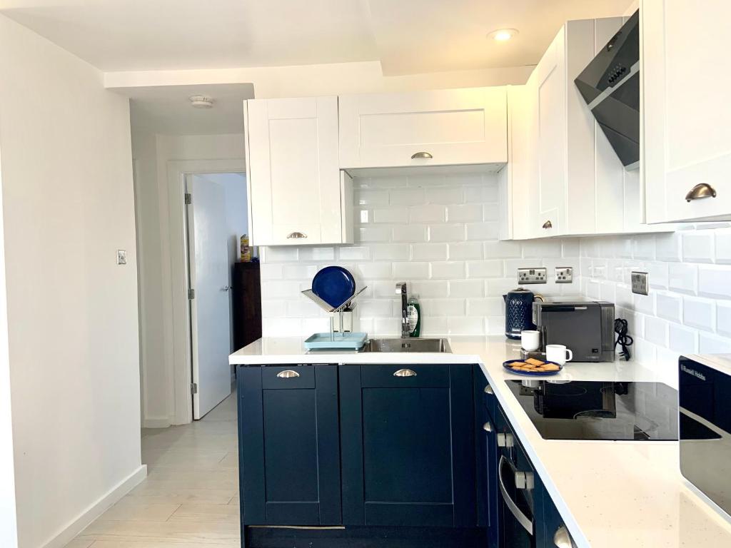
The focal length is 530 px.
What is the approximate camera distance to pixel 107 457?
3.02 meters

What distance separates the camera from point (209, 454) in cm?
382

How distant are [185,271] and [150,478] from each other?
1708mm

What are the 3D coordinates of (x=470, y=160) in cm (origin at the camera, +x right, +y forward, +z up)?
(53, 268, 57)

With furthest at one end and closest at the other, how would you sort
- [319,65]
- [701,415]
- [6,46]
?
[319,65] → [6,46] → [701,415]

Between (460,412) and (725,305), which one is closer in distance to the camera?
(725,305)

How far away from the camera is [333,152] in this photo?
274cm

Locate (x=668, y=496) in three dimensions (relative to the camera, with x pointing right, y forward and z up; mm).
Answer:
(582, 1022, -429)

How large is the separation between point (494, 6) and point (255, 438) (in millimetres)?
2181

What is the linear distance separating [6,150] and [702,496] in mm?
2729

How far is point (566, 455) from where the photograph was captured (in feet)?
4.04

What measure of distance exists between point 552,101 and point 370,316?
154 cm

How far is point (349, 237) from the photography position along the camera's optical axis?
2848 mm

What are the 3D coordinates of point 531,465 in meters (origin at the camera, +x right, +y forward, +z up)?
(0.43, 1.36, -0.49)

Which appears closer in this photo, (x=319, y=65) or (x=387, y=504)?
(x=387, y=504)

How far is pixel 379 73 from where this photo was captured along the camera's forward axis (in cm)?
303

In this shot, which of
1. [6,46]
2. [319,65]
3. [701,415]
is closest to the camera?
[701,415]

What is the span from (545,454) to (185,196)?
393cm

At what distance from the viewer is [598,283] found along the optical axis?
2.63 m

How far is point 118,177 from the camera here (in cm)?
321

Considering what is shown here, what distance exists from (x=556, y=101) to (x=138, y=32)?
197 centimetres

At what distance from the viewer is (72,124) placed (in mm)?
2783
